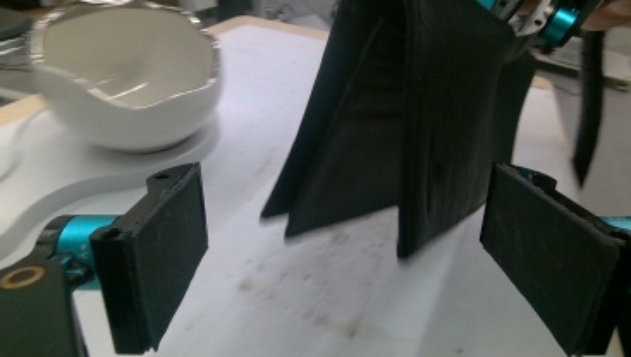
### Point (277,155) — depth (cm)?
34.4

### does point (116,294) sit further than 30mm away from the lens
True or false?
true

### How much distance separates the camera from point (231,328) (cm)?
20.6

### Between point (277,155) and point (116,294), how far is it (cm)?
28.0

